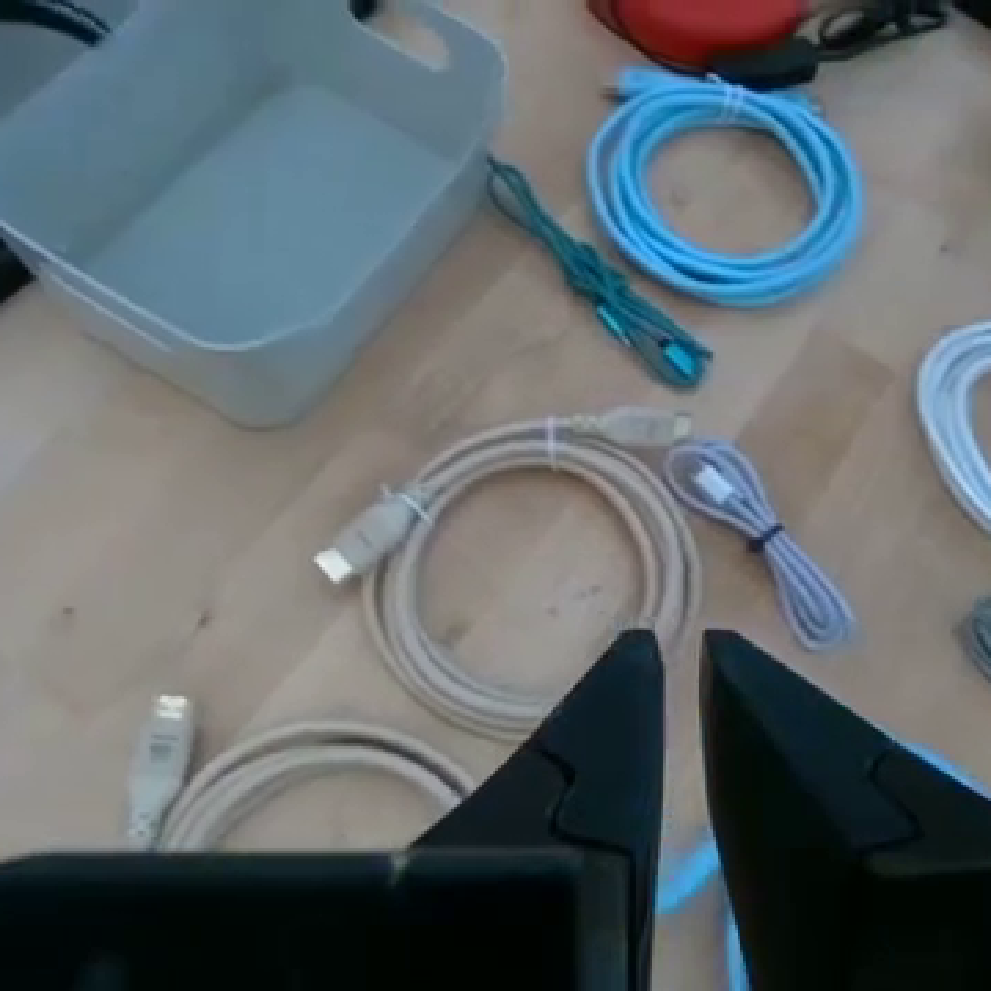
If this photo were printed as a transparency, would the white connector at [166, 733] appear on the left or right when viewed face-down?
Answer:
right
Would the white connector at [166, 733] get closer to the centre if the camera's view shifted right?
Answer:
no
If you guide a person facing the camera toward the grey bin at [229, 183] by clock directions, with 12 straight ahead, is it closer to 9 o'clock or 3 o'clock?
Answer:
3 o'clock
